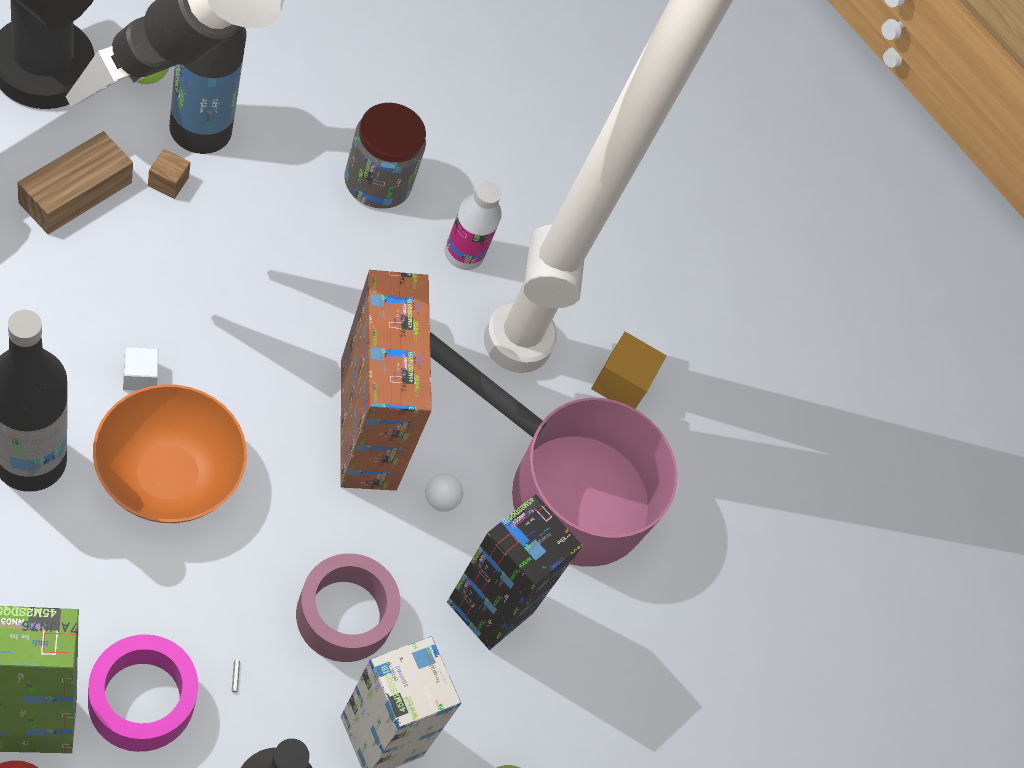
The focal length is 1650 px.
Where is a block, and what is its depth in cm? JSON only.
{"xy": [629, 371], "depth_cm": 194.0}
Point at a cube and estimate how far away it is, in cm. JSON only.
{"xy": [140, 368], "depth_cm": 181.8}
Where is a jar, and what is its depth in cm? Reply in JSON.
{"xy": [385, 155], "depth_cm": 193.4}
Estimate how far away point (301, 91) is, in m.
2.084
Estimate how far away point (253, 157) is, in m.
2.022
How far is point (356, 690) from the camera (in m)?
1.640
